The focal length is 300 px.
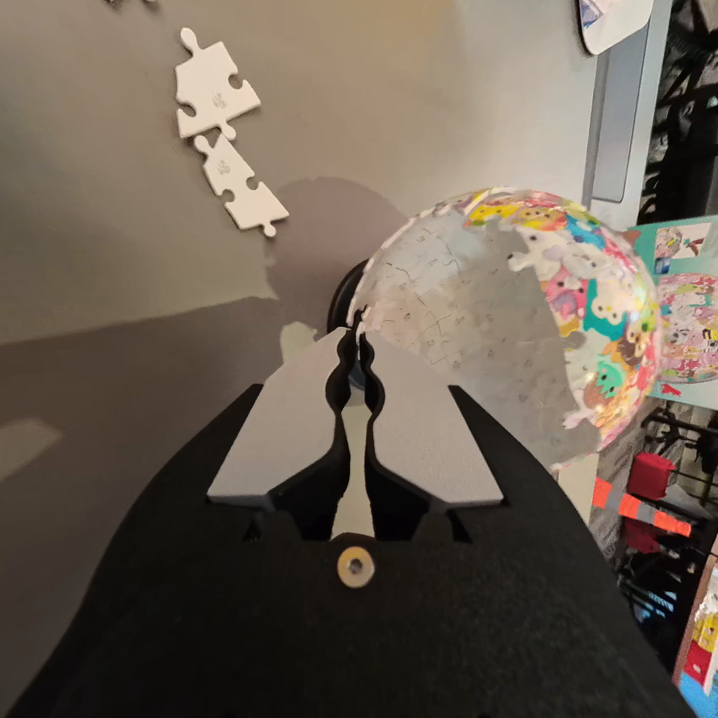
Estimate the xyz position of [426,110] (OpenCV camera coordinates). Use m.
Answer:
(0.043, -0.158, 0.191)

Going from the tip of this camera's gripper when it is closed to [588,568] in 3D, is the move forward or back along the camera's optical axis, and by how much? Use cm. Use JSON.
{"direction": "back", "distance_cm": 9.0}

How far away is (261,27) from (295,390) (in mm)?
164

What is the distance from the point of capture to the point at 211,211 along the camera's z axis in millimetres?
136

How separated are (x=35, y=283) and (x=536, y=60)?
36.0cm

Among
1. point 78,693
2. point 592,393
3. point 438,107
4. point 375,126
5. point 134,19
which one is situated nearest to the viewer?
point 78,693

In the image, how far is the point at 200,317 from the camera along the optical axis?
0.141 m

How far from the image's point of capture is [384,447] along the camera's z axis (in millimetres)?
74

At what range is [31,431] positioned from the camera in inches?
4.54

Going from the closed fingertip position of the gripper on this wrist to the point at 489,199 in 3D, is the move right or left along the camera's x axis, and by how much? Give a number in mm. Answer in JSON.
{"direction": "right", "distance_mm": 47}

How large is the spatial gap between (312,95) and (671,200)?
164.6 cm

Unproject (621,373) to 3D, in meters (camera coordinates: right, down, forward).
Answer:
(0.078, 0.004, 0.090)

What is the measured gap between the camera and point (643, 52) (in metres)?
0.340

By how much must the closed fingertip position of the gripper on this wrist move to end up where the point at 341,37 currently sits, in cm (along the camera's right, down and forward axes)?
(-0.8, -15.4, 1.1)

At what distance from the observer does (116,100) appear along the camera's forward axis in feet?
0.368

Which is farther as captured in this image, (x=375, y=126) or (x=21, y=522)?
(x=375, y=126)

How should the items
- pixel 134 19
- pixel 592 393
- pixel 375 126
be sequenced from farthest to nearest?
pixel 375 126, pixel 134 19, pixel 592 393

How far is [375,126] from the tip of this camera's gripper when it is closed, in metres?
0.127

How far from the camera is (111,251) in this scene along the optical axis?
0.391 ft

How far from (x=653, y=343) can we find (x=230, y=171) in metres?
0.174

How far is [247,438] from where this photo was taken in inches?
2.98

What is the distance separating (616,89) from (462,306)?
422 mm

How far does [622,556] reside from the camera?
3799 millimetres

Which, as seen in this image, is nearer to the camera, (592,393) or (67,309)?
(592,393)

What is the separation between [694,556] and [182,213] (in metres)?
3.068

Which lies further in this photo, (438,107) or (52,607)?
(438,107)

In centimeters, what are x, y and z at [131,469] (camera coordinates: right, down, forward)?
(-10.3, 5.0, 13.6)
